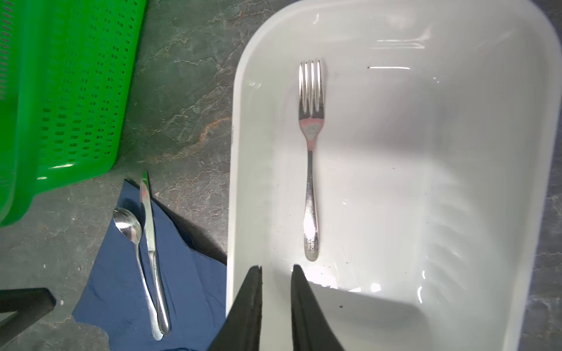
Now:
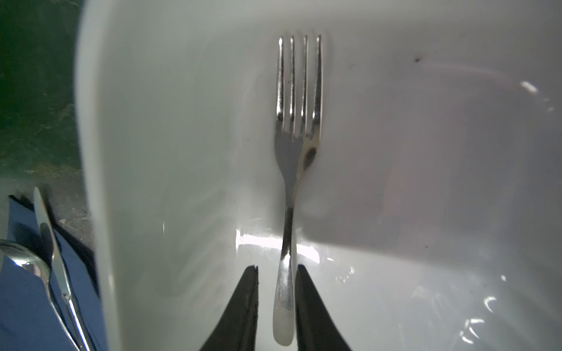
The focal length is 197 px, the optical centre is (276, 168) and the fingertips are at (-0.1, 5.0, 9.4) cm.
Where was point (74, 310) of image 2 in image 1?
[155, 265]
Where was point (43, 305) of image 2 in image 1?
[131, 265]
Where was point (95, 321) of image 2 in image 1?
[170, 273]
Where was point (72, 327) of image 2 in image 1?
[150, 282]
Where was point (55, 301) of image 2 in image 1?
[141, 260]
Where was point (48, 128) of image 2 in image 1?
[158, 131]
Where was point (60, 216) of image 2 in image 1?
[155, 191]
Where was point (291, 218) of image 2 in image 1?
[311, 157]
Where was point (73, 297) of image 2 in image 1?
[156, 254]
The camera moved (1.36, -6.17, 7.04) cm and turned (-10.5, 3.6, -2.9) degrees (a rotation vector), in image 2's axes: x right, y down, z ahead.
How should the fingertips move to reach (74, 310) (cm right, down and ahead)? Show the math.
Match in image 1: (155, 265)
Lens distortion: small
With the camera's turn undone = (155, 265) rotated by (10.5, -3.6, 2.9) degrees = (142, 220)
Disparity in y = 220 - 310 = -90 px
Pixels from centre = 220 - 168 = 52 px
Depth = (focal length × move down - pixels from centre × move ahead) / disparity = (197 × (-6.17) - 52 × 7.04) / (-90) = (-1215.49 - 366.08) / (-90) = -1581.57 / (-90) = 17.6 cm
Right of the camera ≈ -18.0 cm
Down from the camera ≈ 11.9 cm
From the fingertips = (right, down, depth) - fingertips = (-18.0, 11.9, 17.6) - (-0.1, 5.0, 9.4) = (-17.9, 6.9, 8.2) cm
Between the fingers? no
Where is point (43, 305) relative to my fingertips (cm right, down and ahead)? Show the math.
Match in image 1: (131, 265)
Lens distortion: small
With the camera's turn undone = (131, 265) rotated by (10.5, -3.6, 2.9) degrees = (118, 220)
Disparity in y = 220 - 305 = -85 px
Pixels from centre = 220 - 168 = 52 px
Depth = (focal length × move down - pixels from centre × move ahead) / disparity = (197 × (-6.17) - 52 × 7.04) / (-85) = (-1215.49 - 366.08) / (-85) = -1581.57 / (-85) = 18.6 cm
Right of the camera ≈ -22.1 cm
Down from the camera ≈ 12.2 cm
From the fingertips = (right, down, depth) - fingertips = (-22.1, 12.2, 18.6) - (-0.1, 5.0, 9.4) = (-22.0, 7.2, 9.2) cm
Between the fingers? no
